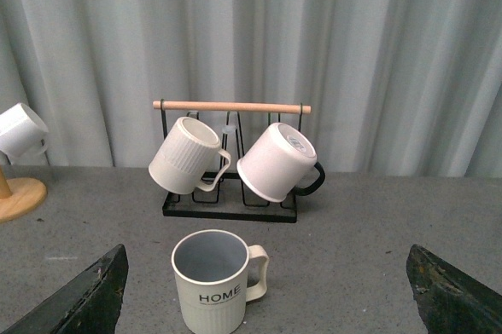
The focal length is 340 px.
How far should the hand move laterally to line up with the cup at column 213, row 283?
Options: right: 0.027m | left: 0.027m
left: 0.027m
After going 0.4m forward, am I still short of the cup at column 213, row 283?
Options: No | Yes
No
